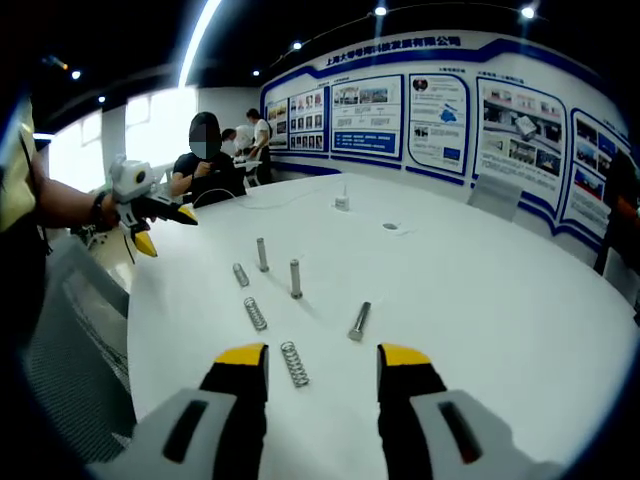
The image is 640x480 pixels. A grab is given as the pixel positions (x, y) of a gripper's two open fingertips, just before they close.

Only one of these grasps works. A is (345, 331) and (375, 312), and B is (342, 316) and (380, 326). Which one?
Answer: B

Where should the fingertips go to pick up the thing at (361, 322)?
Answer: [[348, 317], [373, 325]]

